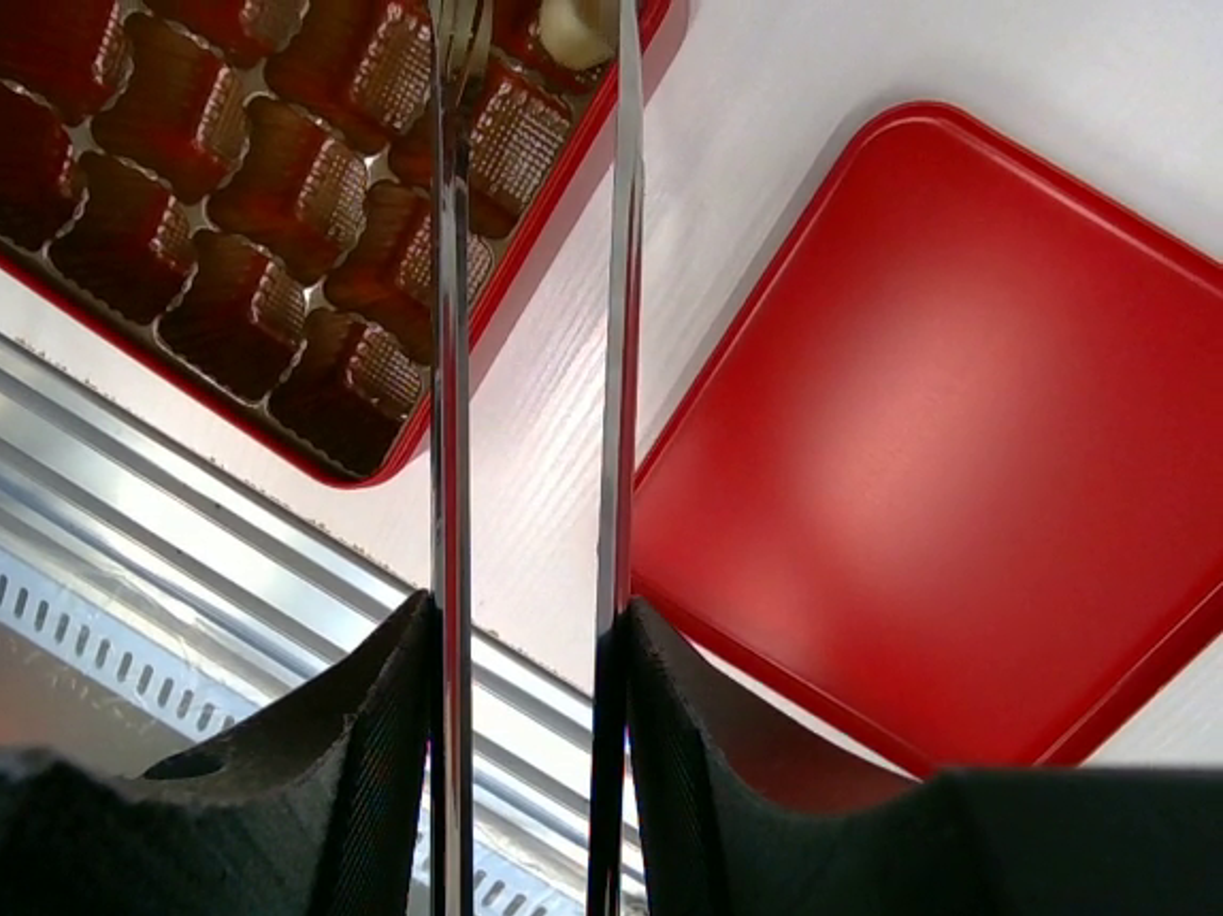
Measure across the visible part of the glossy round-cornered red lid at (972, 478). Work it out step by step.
Actual size ≈ 19.0 cm
Edges: (829, 721), (1130, 214)
Size in the image = √((1130 − 829)² + (721 − 214)²) = 590 px
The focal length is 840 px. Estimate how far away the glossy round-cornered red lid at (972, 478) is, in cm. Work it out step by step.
Depth = focal length × actual size ÷ size in the image = 840 × 19.0 ÷ 590 = 27.1 cm
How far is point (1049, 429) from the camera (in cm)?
26.2
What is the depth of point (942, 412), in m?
0.267
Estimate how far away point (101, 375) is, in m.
0.333
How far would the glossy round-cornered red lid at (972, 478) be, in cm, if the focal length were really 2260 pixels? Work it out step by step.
Depth = focal length × actual size ÷ size in the image = 2260 × 19.0 ÷ 590 = 72.8 cm
